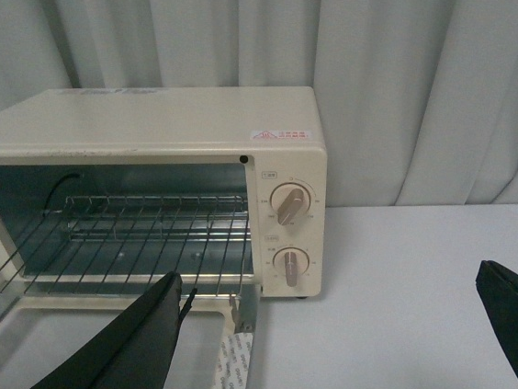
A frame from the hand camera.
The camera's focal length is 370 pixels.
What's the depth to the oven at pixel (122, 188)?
About 52.5 cm.

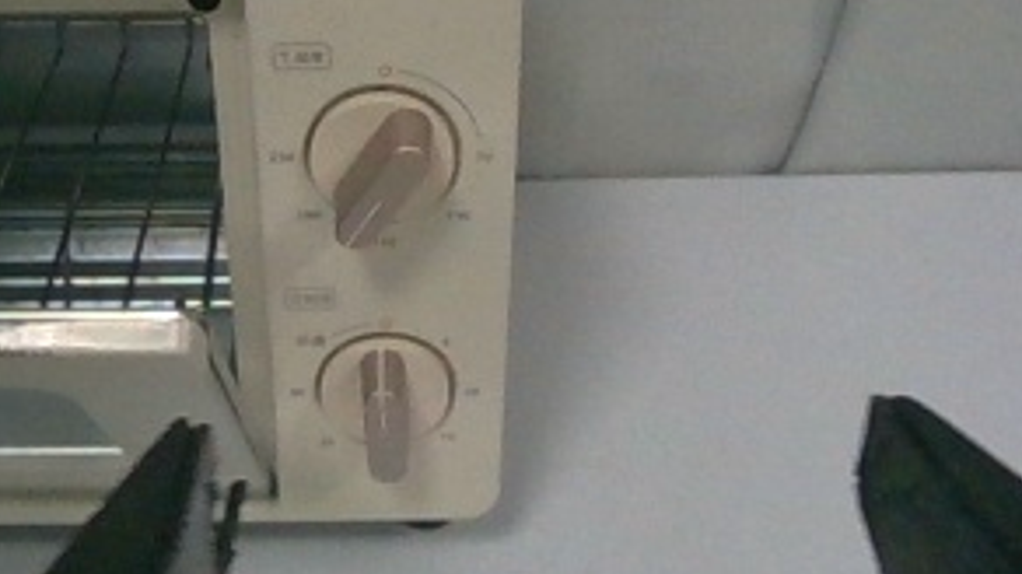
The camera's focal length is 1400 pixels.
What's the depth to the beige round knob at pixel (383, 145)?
About 32.4 cm.

